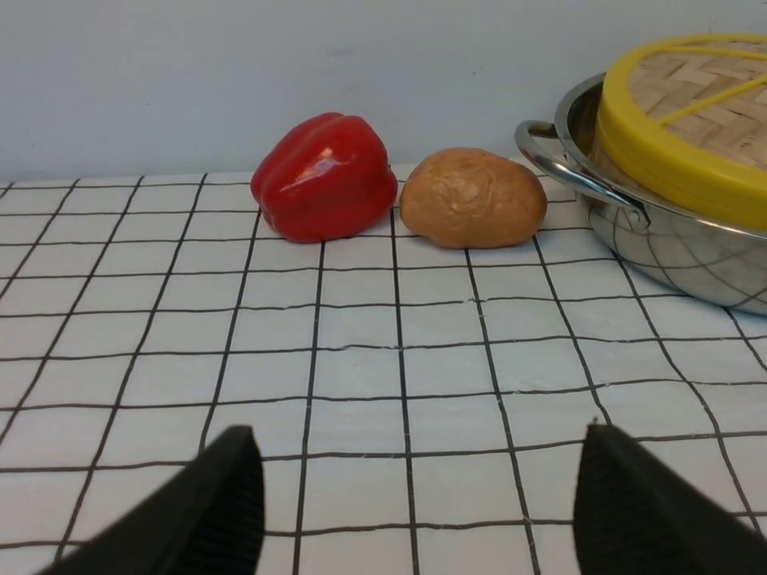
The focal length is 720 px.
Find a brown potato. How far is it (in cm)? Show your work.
Pixel: (473, 198)
Edges: (399, 198), (546, 198)
Apparent span = 546 - 399 = 147 px
Physical span ≈ 9.2 cm
Depth = focal length × physical span / apparent span = 720 × 9.2 / 147 = 45.1 cm
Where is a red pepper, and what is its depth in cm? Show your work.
Pixel: (324, 176)
Edges: (261, 211), (385, 151)
Apparent span = √((385 - 261)² + (211 - 151)²) = 138 px
Physical span ≈ 8.9 cm
Depth = focal length × physical span / apparent span = 720 × 8.9 / 138 = 46.4 cm
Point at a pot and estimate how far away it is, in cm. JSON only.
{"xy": [689, 247], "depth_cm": 39.9}
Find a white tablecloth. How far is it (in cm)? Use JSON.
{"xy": [403, 368], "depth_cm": 37.8}
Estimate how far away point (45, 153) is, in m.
0.549
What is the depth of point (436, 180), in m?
0.439
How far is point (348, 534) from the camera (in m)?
0.297
